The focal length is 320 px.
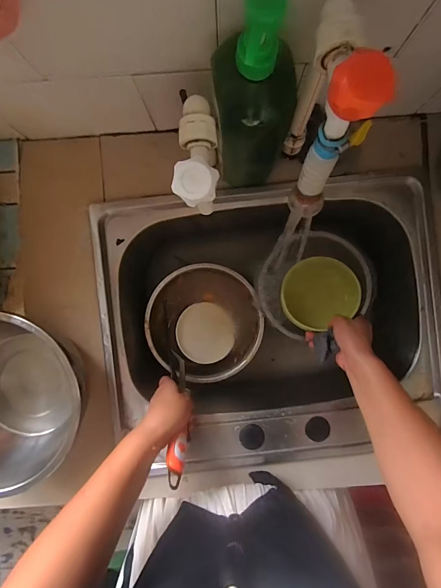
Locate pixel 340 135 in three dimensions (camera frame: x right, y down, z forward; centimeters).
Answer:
(10.3, -13.5, 27.7)

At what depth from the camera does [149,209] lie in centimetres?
51.1

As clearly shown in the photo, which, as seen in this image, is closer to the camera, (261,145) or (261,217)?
(261,145)

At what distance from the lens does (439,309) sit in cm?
48.9

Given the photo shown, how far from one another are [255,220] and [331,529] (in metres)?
0.489

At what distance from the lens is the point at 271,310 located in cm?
57.8

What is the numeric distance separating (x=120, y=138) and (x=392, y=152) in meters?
0.431

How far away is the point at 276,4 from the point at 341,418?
0.518 meters

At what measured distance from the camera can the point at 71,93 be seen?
1.599ft

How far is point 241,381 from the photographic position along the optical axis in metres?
0.632

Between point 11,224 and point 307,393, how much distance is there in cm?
56.2

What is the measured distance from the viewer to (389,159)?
0.513 m

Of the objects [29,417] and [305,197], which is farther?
[29,417]

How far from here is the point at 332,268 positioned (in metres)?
0.550

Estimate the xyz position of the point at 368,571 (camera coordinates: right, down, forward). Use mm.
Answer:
(186, 347, 400)

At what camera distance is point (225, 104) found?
1.063 feet

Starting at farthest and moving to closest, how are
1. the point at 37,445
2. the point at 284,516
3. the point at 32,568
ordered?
the point at 37,445 > the point at 284,516 > the point at 32,568

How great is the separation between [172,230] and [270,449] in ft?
1.344

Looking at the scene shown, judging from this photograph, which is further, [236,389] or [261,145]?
[236,389]

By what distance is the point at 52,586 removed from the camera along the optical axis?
0.284m

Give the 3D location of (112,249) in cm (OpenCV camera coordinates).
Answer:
(-16.9, -6.9, 51.5)

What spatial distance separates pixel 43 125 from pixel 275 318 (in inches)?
19.06

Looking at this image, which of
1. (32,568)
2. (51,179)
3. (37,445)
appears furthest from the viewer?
(51,179)
